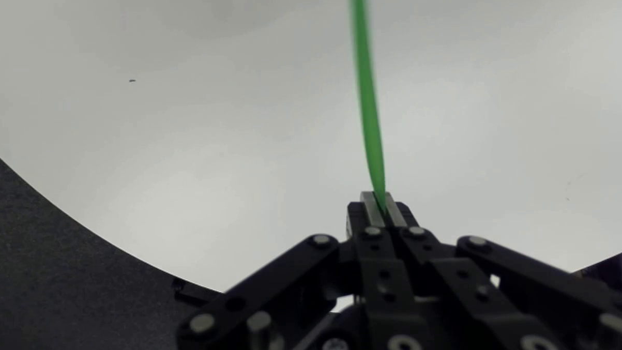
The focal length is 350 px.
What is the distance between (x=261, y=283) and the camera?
9.9cm

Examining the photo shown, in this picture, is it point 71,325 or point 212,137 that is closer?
point 212,137

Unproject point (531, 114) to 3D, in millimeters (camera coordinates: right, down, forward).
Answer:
(282, -78, 457)

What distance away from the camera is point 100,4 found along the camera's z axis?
0.347 metres

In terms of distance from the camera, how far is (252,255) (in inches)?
24.19

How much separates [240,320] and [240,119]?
0.377 metres

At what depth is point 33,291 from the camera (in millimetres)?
1889

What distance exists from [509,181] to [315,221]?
29.7cm

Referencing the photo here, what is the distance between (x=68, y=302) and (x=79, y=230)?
65.2 centimetres

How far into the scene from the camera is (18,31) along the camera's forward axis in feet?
1.178

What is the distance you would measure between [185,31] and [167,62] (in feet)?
0.142

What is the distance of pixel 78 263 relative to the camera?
1.763 m

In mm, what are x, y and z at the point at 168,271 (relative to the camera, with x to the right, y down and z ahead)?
(-255, 172, 630)

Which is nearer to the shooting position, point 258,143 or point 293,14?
point 293,14

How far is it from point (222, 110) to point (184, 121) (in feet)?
0.168

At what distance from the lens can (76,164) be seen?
1.540ft

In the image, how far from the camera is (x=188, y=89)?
1.347 feet

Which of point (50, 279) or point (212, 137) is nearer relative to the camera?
point (212, 137)

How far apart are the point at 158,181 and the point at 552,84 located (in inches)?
20.64

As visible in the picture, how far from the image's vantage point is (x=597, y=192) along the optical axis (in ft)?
1.824

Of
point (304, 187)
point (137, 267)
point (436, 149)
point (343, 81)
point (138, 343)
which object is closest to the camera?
point (343, 81)

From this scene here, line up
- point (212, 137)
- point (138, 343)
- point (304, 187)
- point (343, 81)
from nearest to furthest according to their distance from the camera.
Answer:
point (343, 81) → point (212, 137) → point (304, 187) → point (138, 343)

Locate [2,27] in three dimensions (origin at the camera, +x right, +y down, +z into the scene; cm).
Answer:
(-31.5, -15.1, 35.6)
